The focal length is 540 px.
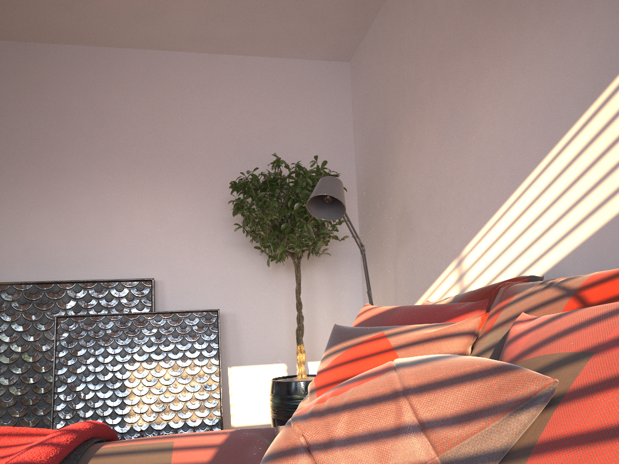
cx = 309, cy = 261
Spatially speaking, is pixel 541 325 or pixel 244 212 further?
pixel 244 212

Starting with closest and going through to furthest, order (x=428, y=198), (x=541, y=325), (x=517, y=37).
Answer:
(x=541, y=325)
(x=517, y=37)
(x=428, y=198)

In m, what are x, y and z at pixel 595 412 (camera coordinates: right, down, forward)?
(0.40, 0.21, 0.75)

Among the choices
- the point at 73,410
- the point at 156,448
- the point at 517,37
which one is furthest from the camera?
the point at 73,410

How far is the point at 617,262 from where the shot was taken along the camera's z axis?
1606 millimetres

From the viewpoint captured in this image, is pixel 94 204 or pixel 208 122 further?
pixel 208 122

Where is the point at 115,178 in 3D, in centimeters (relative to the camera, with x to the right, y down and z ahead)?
(-135, -58, 372)

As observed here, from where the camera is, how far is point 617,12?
1586mm

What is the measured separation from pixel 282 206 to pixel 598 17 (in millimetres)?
2214

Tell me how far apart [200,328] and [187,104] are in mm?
1631

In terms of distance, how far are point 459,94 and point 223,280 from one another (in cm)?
205

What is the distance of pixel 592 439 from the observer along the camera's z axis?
0.73 metres

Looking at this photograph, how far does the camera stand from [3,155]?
3583 mm

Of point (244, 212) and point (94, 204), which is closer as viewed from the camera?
point (244, 212)

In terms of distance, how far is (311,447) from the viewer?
0.96 m

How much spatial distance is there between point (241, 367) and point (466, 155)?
7.03 feet

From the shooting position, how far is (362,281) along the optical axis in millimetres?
4001

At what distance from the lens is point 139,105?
3814mm

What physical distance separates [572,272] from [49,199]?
3.23m

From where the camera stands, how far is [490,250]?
7.49 ft

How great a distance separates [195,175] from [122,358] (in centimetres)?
136

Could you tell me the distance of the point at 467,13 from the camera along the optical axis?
2.43 meters

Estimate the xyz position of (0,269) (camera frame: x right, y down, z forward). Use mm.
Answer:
(-2015, 54, 3495)
